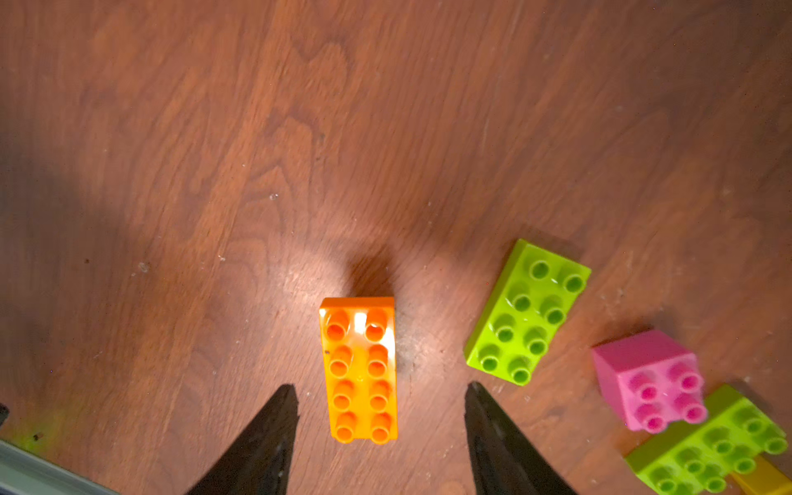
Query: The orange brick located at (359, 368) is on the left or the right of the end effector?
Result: Left, as far as I can tell.
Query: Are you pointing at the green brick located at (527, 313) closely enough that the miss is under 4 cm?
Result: nope
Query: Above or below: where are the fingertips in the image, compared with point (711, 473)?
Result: In the image, the fingertips are above point (711, 473).
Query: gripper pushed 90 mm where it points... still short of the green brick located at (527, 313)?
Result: nope
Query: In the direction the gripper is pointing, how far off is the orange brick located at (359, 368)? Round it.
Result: Close to 0.02 m.
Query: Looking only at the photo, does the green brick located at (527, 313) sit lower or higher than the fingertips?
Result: The green brick located at (527, 313) is higher in the photo.
